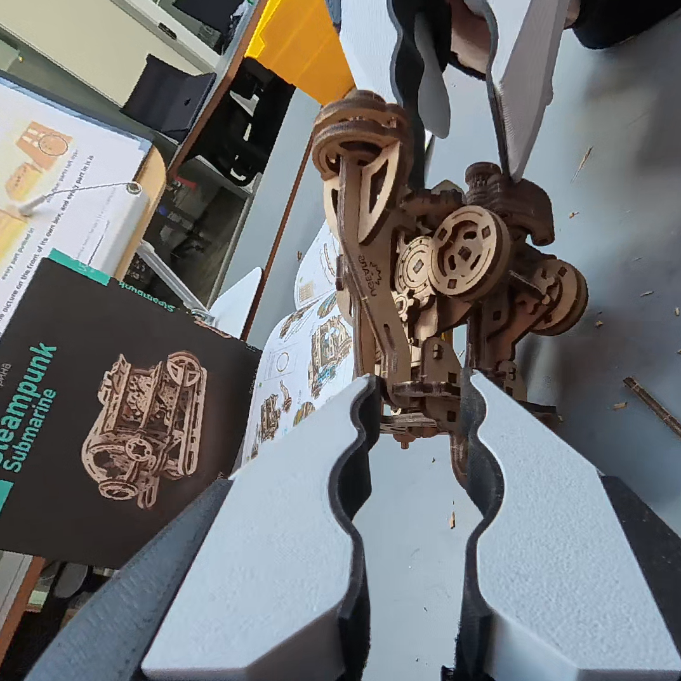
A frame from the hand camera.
Q1. How far away does the spot at (512, 132) sit from the point where this was shot?
A1. 6.1 inches

Q2. Depth estimate for the spot at (471, 677), please.
A2. 6.1 inches

Q3. Which is further into the scene, the spot at (338, 646) or the spot at (391, 617)?
A3. The spot at (391, 617)

Q4. For my depth test, please say which of the spot at (471, 162) and the spot at (152, 523) is the farther object.
A4. The spot at (152, 523)

Q5. i need the depth for the spot at (361, 557)
A5. 3.0 inches

Q6. How far is it from the spot at (471, 677) over to the spot at (152, 523)?
A6. 11.6 inches

